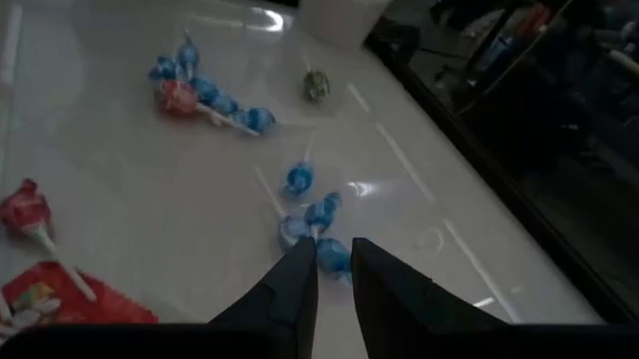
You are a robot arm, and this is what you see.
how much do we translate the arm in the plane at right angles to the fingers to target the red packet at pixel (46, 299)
13.0 cm left, 4.8 cm down
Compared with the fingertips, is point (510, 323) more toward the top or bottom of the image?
Bottom
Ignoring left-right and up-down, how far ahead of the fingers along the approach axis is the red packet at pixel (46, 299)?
3.8 cm
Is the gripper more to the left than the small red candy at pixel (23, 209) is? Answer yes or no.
No
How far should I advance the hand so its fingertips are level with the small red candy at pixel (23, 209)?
6.6 cm
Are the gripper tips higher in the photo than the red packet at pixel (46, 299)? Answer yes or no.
Yes
